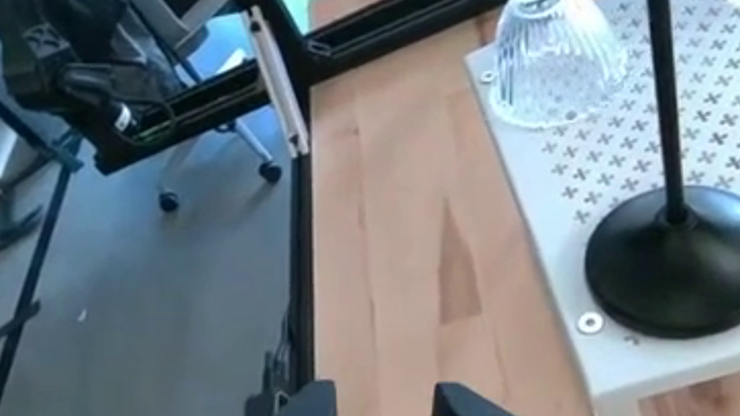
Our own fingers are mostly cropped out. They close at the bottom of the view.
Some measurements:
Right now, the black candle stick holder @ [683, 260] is 0.18 m from the gripper tips.
